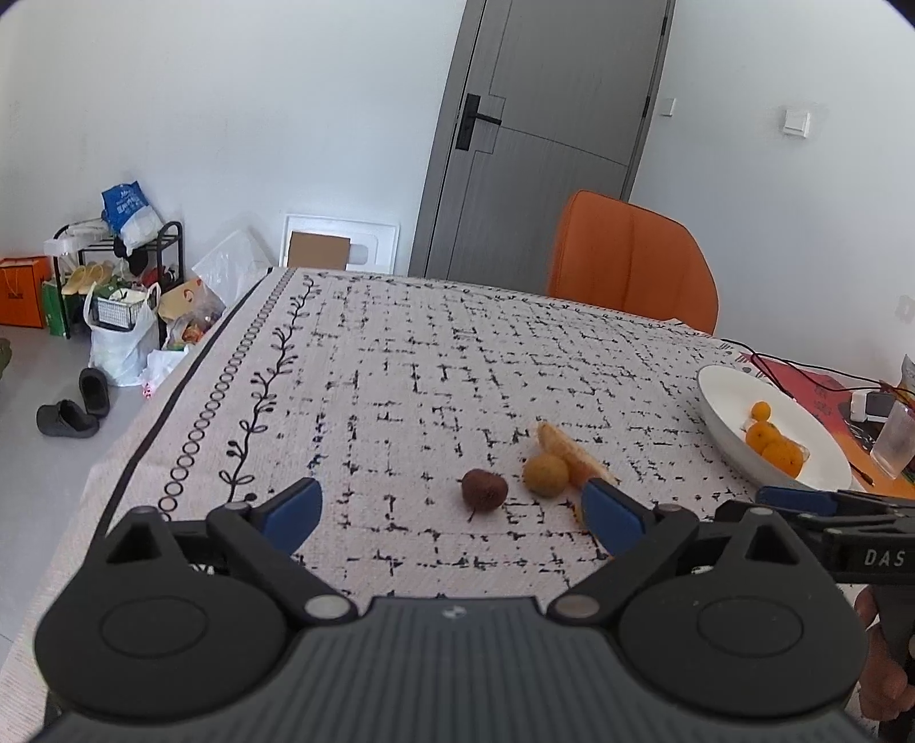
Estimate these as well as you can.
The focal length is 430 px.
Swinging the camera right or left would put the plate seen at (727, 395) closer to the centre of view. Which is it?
right

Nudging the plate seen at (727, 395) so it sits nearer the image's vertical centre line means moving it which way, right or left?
left

